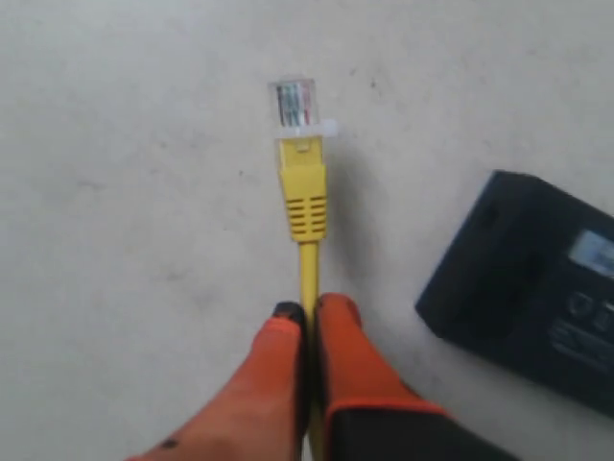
Prompt: Calculate the distance from the point at 50,17 to the point at 192,185. In meters, please. Leave out the unit.
Response: 0.062

Prompt: What's the camera's distance to the point at 293,206? In meters, please. Leave out the unit.
Response: 0.113

Prompt: Tell me the distance from the camera to the point at 50,17. In meters, please. Leave out the unit.
Response: 0.137

Prompt: Which is the far one, the point at 310,232 or the point at 99,119?
Response: point at 99,119

